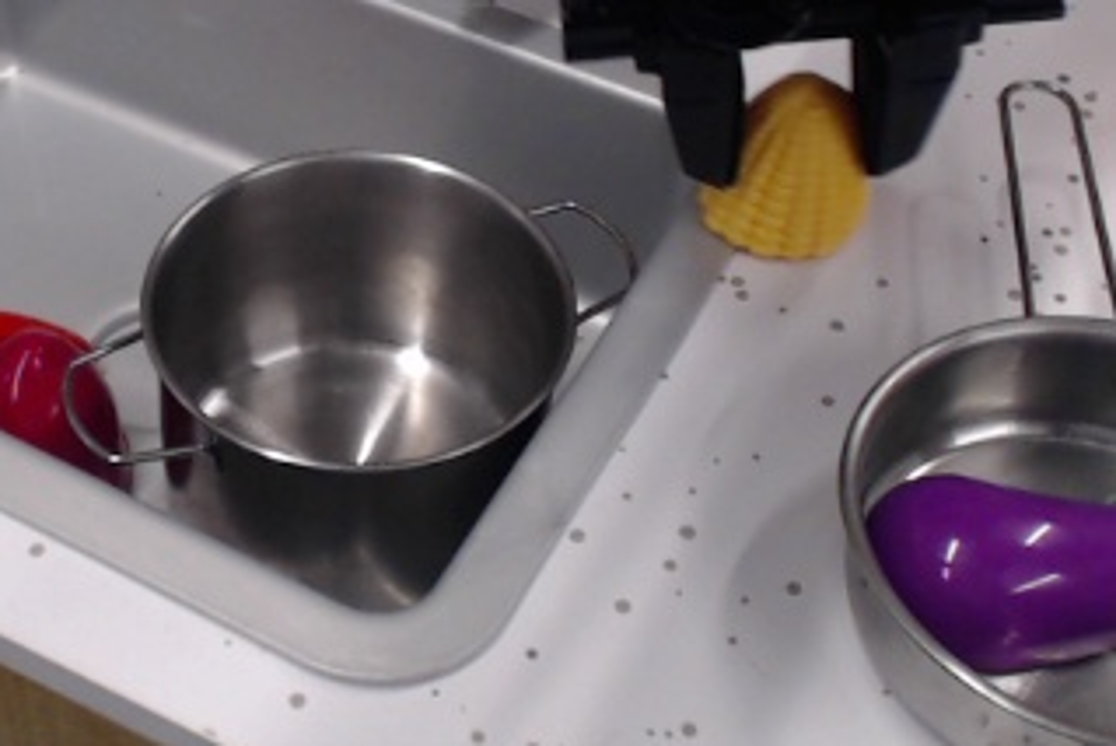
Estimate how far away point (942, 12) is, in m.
0.426
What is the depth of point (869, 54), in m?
0.463
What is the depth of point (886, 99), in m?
0.447
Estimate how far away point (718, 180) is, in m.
0.466
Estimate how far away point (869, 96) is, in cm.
46.7
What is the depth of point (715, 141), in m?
0.454
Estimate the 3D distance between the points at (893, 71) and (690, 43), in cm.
4.4
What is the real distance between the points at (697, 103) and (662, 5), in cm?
2.4
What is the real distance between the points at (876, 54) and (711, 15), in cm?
4.4
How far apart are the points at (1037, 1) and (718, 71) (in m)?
0.067
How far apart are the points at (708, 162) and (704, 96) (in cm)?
2.4
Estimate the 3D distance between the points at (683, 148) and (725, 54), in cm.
3.2
